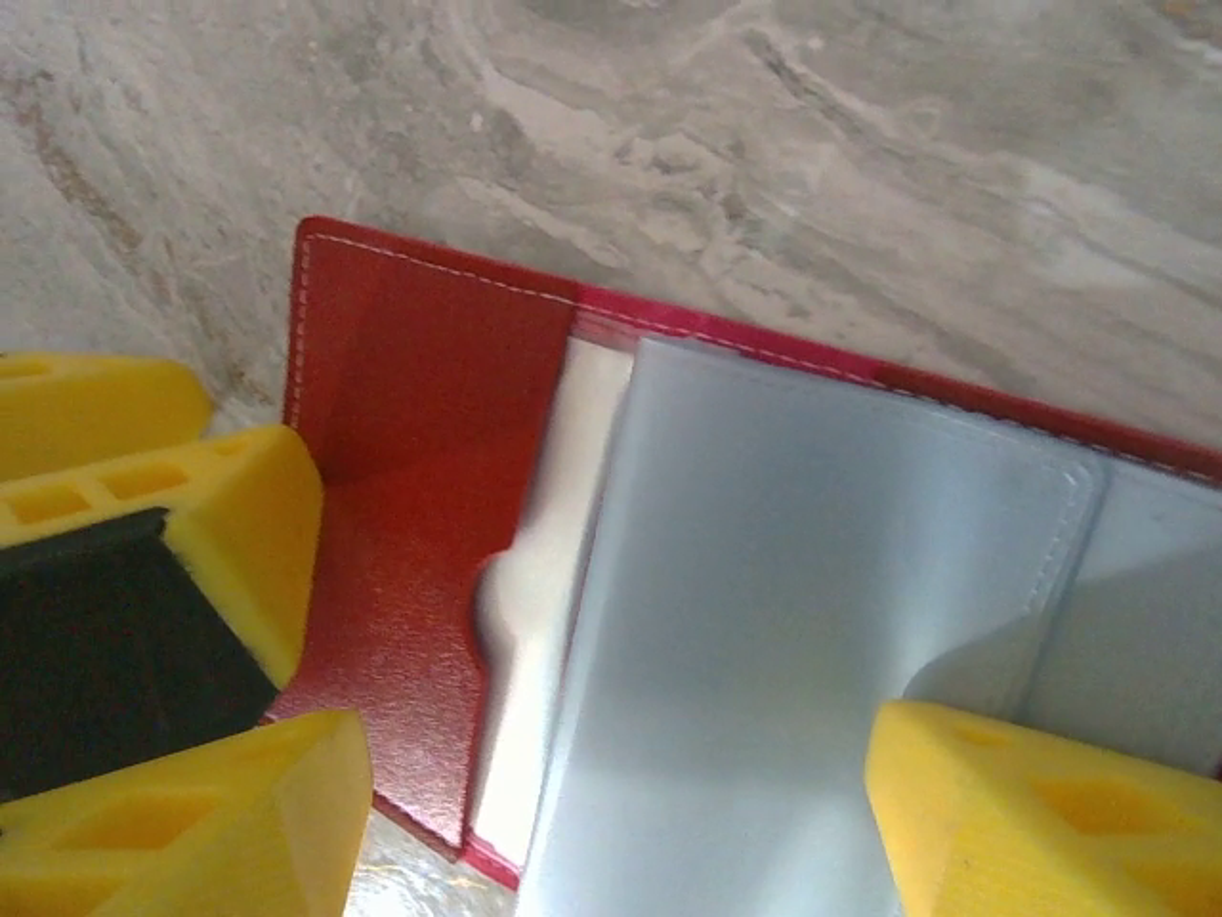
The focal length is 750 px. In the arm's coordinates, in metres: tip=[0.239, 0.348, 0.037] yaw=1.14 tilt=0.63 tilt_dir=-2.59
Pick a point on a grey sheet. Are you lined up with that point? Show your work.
Grey sheet: pixel (802, 575)
Where the gripper would land if lowered vertically: (676, 696)
Offset right in the picture ≈ 0.018 m
Offset up in the picture ≈ 0.019 m
Picture right, in the arm's axes = (cos(yaw), sin(yaw)) = (cos(1.14), sin(1.14)) = (0.418, 0.909)
Picture up, in the arm's axes = (-sin(yaw), cos(yaw)) = (-0.909, 0.418)
Move = offset right * picture right + offset up * picture up = 0.018 * (0.418, 0.909) + 0.019 * (-0.909, 0.418) = (-0.010, 0.024) m
Goal = tip + move = (0.239, 0.348) + (-0.010, 0.024) = (0.229, 0.372) m
Length of the move = sqrt((-0.010)^2 + 0.024^2) = 0.026 m
Lined up (within 0.02 m)? 0.026 >= 0.02, so no
